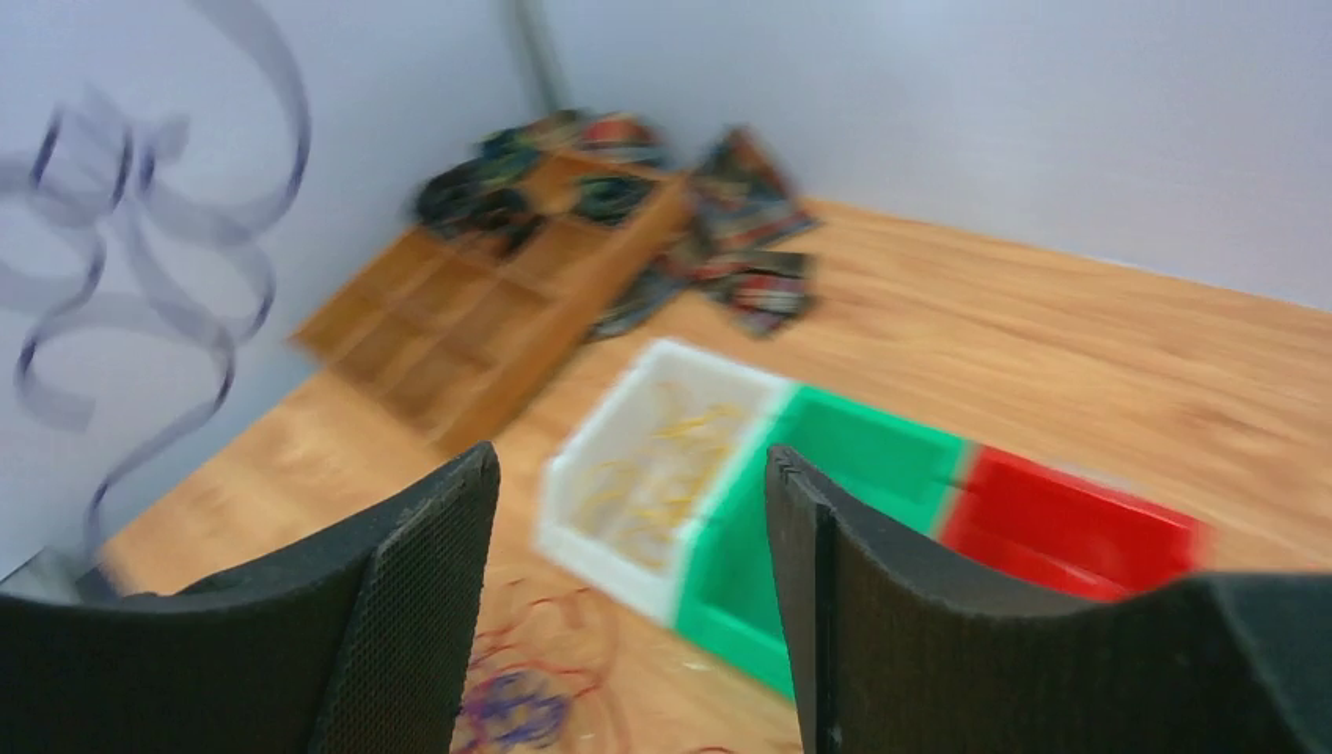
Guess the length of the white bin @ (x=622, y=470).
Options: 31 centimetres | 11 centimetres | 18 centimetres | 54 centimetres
18 centimetres

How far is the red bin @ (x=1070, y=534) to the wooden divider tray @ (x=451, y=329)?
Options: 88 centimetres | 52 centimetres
52 centimetres

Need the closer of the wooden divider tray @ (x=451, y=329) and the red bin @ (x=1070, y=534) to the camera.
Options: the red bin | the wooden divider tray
the red bin

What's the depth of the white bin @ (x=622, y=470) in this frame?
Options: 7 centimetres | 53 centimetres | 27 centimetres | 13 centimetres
53 centimetres

